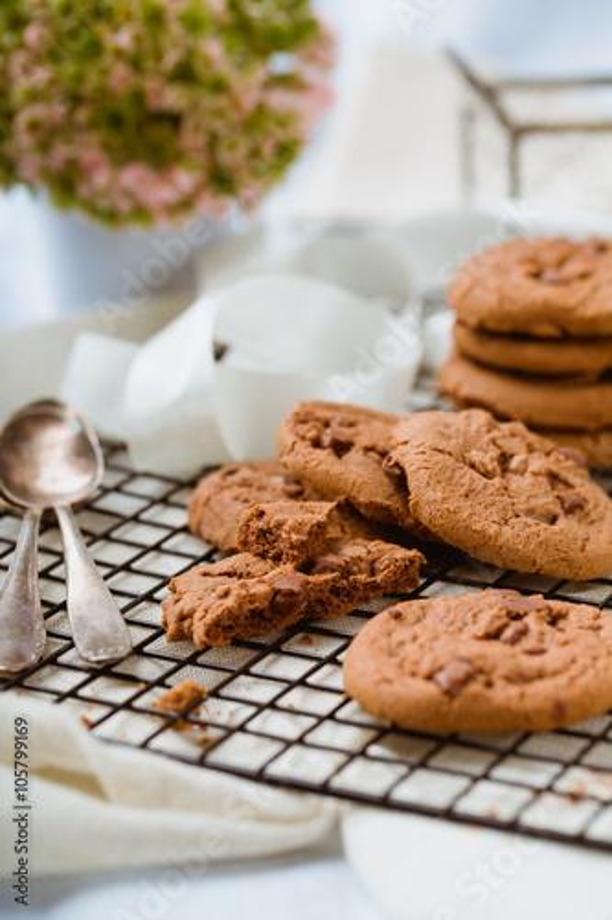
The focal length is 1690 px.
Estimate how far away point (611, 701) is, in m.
0.448
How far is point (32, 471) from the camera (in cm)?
56.0
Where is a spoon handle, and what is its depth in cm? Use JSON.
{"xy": [90, 600], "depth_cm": 49.4}
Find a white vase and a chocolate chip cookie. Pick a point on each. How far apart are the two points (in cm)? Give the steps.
White vase: pixel (118, 258), depth ≈ 72.2 cm
Chocolate chip cookie: pixel (282, 591), depth ≈ 48.0 cm
Offset across the image ≈ 14.3 cm
Depth offset = 72.2 − 48.0 = 24.2 cm
Distance = √(offset across the image² + depth offset²) = √(14.3² + 24.2²) = 28.1 cm
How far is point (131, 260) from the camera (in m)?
0.722
